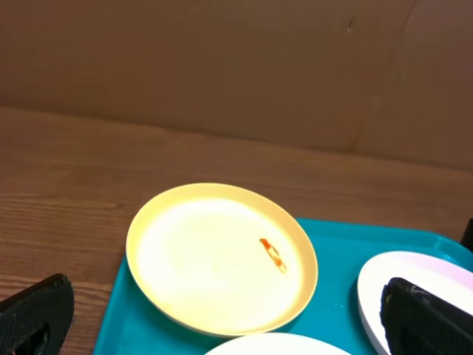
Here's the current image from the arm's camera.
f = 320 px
from the fingertips, is the yellow-green plate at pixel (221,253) under 17 inches away
A) No
B) Yes
Answer: B
